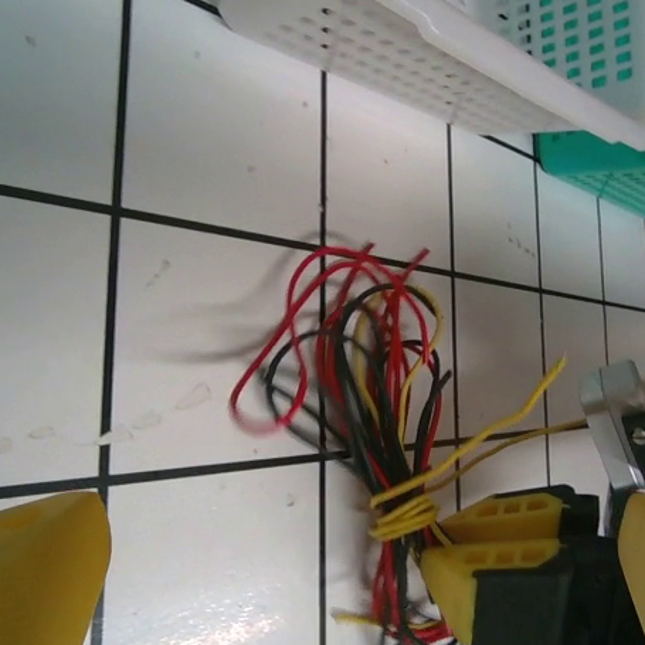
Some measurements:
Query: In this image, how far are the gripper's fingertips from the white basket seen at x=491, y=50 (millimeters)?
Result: From the end effector fingertips to the white basket seen at x=491, y=50 it is 177 millimeters.
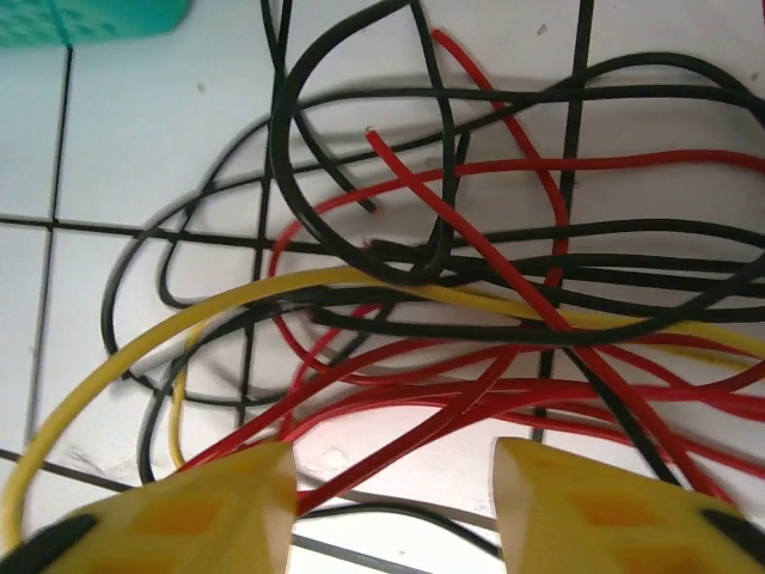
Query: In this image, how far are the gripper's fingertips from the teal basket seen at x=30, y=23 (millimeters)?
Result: From the end effector fingertips to the teal basket seen at x=30, y=23 it is 191 millimeters.
